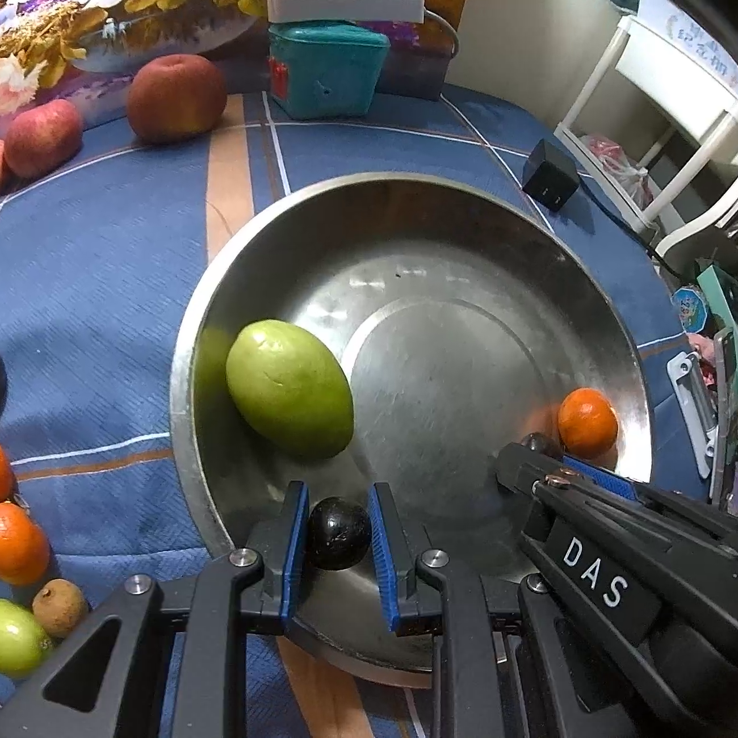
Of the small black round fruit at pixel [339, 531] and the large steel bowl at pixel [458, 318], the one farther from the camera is the large steel bowl.
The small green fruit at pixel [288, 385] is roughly 5 cm across.
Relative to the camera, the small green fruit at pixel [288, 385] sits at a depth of 10 cm.
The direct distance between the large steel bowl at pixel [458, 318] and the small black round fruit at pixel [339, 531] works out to 12 cm.
